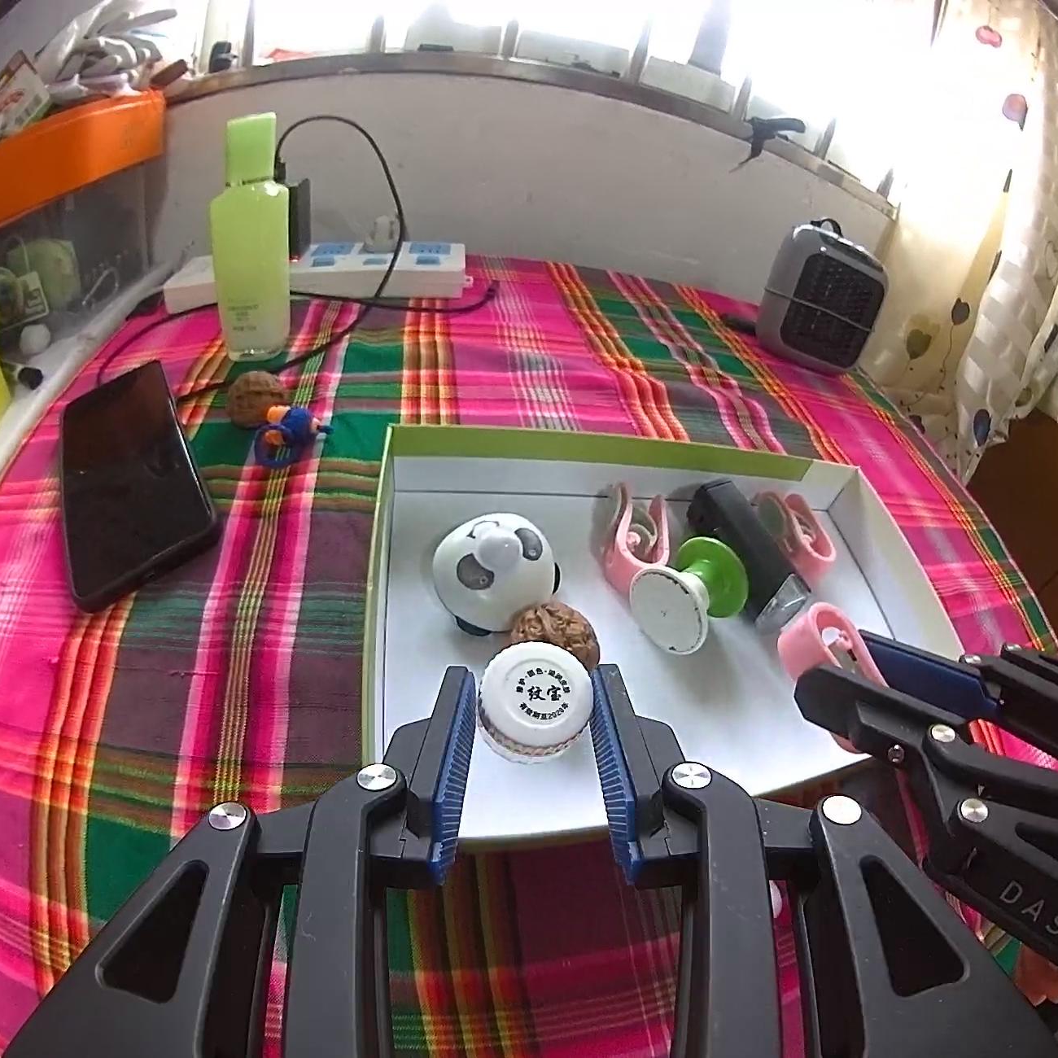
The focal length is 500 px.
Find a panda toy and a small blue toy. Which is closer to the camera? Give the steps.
Panda toy: at (495, 570), depth ~ 16.5 cm
Small blue toy: at (287, 426), depth ~ 20.0 cm
Depths: 16.5 < 20.0
Closer to the camera: panda toy
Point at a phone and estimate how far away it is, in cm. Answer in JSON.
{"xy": [128, 481], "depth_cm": 17.3}
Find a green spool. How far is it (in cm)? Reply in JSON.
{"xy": [682, 595], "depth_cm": 15.8}
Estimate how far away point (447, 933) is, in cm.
10.9
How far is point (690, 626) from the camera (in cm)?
16.0
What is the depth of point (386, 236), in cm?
32.6
